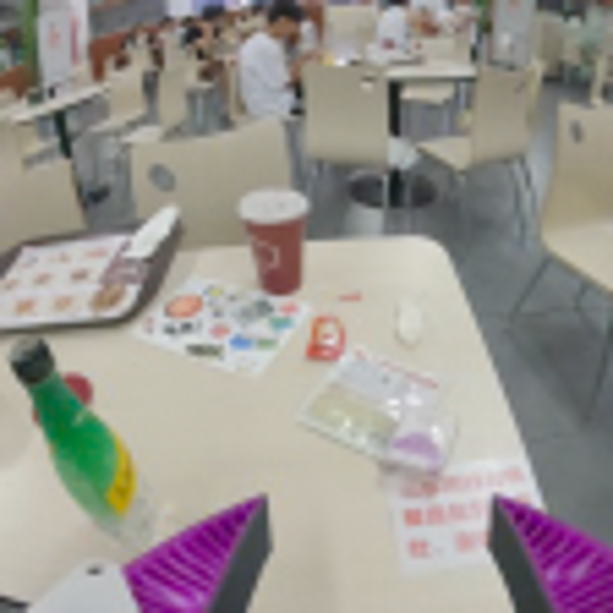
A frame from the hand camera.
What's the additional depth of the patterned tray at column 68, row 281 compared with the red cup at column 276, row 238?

The patterned tray at column 68, row 281 sits 0.135 m further back.

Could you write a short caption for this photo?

A gripper reaches toward a table scattered with a drink, a bottle, a tray and small packets in a busy eatery.

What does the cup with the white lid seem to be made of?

It seems to be a paper cup, probably with a plastic lid.

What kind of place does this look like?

It looks like a food court or fast-food restaurant, with many pale chairs and tables and people seated in the background.

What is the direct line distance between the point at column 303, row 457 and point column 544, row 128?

~4.387 m

